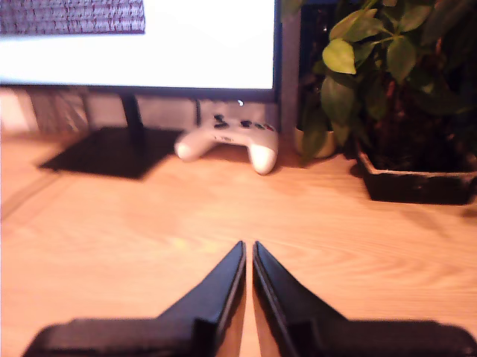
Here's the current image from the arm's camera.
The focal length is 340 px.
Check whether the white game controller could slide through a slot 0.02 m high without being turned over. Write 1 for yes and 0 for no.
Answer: 0
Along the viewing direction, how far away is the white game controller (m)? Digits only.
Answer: 0.481
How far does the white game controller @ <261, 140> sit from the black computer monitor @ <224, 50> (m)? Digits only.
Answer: 0.137
